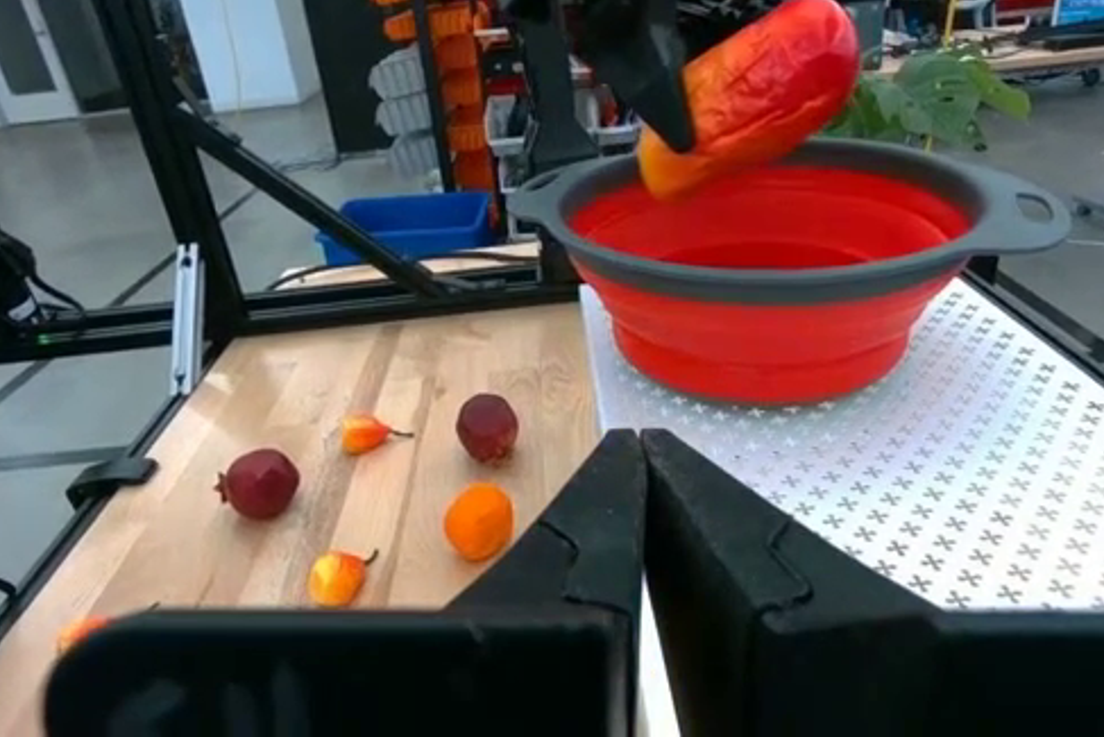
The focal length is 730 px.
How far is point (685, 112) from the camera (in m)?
0.33
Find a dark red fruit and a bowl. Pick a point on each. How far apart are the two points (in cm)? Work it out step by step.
Dark red fruit: at (259, 479), depth ≈ 49.3 cm
Bowl: at (769, 280), depth ≈ 25.7 cm
Gap in the image plane ≈ 30.1 cm
Depth gap = 49.3 − 25.7 = 23.6 cm
Straight-line distance = √(gap in the image plane² + depth gap²) = √(30.1² + 23.6²) = 38.2 cm
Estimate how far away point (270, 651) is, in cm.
3.4
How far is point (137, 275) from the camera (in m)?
3.35
